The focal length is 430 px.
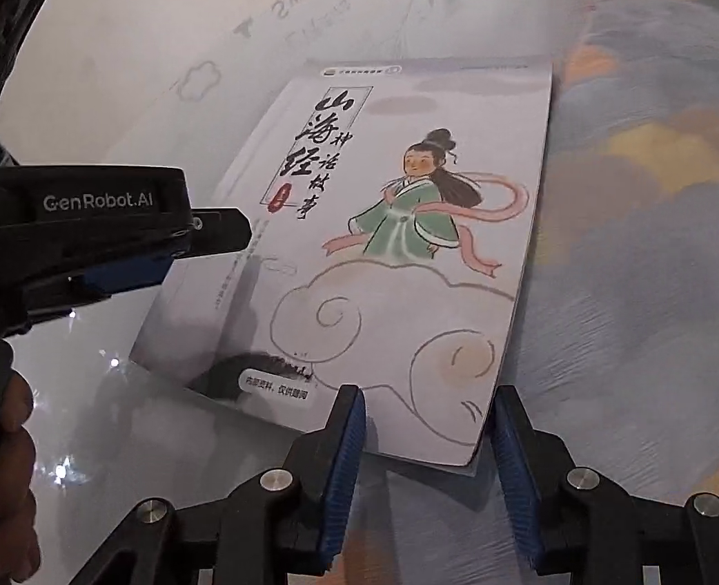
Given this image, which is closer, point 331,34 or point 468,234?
point 468,234

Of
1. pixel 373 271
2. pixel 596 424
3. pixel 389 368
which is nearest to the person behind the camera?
pixel 596 424

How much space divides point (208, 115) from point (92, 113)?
93.1 cm

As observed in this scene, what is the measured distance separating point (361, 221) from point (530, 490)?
133 mm

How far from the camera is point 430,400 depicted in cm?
12.8

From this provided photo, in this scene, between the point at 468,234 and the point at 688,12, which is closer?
the point at 468,234

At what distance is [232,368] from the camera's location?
0.164 metres

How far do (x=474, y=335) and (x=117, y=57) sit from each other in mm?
1217

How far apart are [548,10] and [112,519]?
0.404 metres

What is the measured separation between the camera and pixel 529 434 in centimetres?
8.7

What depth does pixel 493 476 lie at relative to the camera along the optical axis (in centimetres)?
11.5

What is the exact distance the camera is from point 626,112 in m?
0.163

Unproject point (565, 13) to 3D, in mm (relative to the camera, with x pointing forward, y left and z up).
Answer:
(227, -140, 201)

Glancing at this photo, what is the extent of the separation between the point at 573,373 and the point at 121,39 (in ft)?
4.121

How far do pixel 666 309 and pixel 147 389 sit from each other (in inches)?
8.43

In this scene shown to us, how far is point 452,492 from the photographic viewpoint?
0.385ft

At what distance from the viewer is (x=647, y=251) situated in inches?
5.09

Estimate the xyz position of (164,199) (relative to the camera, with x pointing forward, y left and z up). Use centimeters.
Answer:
(10.6, 5.4, 2.5)

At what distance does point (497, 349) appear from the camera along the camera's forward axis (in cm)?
12.9

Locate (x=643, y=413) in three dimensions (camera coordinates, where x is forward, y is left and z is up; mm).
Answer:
(106, -87, -39)

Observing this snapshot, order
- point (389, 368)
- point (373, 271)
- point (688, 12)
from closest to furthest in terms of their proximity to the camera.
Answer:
1. point (389, 368)
2. point (373, 271)
3. point (688, 12)

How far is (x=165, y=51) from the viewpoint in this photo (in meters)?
0.994

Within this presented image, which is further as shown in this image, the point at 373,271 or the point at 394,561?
the point at 373,271
